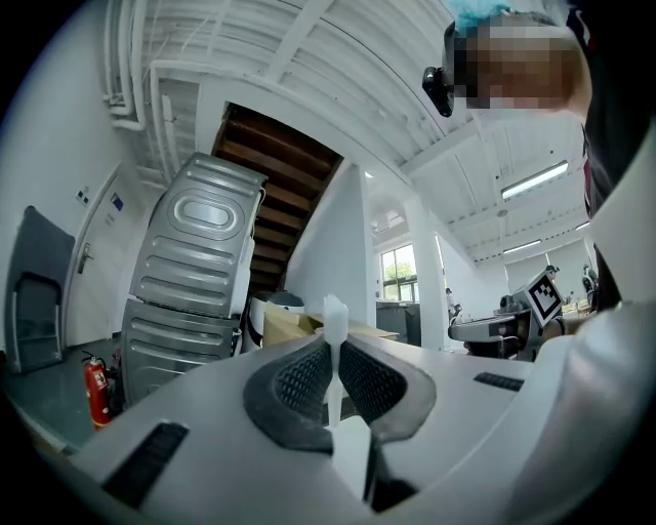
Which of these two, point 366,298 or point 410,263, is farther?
point 410,263

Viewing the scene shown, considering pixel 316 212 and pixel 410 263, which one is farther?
pixel 410 263

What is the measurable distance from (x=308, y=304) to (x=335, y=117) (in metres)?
1.910

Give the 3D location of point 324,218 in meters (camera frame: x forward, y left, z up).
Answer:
(1.893, 0.064, 0.524)

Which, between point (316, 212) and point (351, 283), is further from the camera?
point (316, 212)

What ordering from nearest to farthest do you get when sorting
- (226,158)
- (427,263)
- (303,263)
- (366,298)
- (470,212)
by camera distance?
(366,298), (226,158), (427,263), (303,263), (470,212)

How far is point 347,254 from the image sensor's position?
1.337 m

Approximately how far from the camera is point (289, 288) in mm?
2368

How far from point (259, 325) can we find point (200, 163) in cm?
125.8

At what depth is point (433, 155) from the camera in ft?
4.415

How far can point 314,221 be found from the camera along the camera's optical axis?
214.8 cm

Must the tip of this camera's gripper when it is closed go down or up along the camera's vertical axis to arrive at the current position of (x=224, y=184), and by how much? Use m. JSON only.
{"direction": "up", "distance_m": 0.477}

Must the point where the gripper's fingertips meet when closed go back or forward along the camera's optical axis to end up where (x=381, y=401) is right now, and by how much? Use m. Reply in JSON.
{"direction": "back", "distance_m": 0.053}

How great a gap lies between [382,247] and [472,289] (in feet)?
14.030

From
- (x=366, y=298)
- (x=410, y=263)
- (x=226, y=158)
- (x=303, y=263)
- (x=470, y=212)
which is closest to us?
(x=366, y=298)

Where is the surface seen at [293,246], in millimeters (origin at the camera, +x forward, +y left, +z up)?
(2154, 509, 201)

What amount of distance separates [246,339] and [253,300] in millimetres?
368

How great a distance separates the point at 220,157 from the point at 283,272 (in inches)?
69.36

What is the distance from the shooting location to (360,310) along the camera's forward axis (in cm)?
106.6

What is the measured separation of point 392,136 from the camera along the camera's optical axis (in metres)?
1.342

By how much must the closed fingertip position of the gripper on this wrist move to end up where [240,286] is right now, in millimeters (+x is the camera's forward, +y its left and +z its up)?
(585, 446, -74)

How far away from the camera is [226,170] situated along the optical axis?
2.361 ft

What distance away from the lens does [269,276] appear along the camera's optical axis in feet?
8.083

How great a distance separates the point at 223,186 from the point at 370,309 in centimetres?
119.4

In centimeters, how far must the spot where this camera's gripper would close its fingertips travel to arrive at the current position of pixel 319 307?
148.1

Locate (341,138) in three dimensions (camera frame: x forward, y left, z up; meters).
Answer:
(1.204, -0.113, 1.119)

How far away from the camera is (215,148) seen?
3.478 ft
